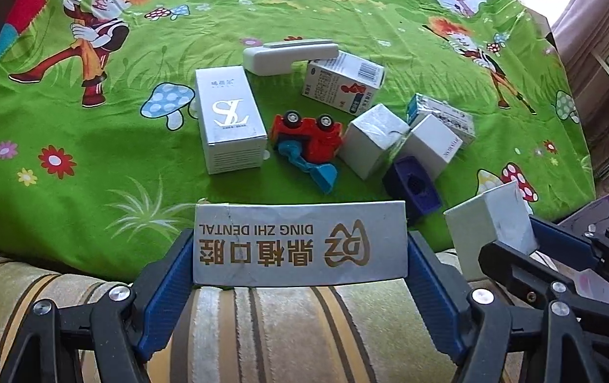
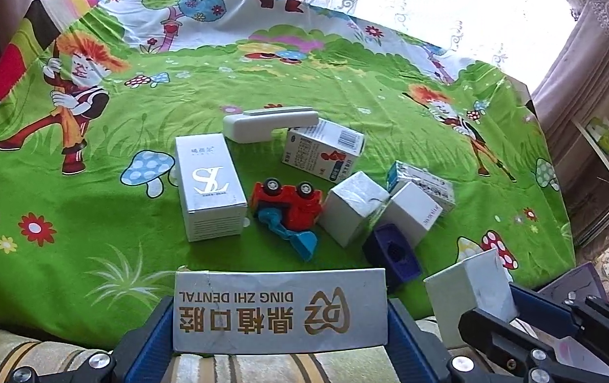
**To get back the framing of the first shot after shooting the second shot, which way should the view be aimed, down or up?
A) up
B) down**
B) down

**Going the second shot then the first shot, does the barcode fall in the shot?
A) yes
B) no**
B) no

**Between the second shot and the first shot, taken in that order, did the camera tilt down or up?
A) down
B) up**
A) down

